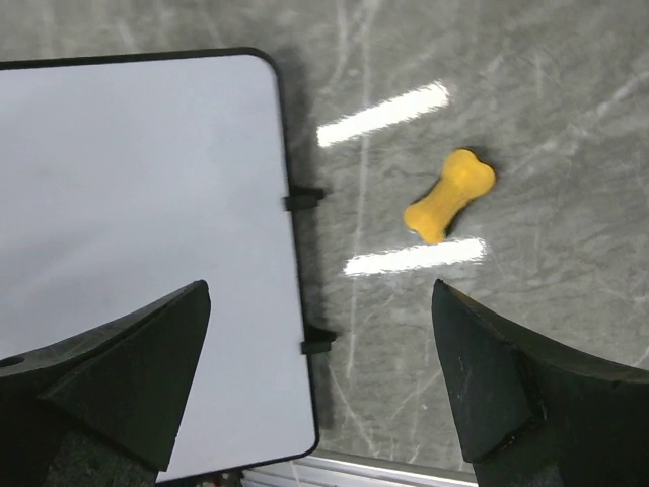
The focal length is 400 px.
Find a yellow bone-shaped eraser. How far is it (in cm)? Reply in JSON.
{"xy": [467, 178], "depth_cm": 28.2}
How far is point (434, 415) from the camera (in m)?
0.39
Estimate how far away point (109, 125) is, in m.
0.31
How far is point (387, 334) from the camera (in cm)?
38.1
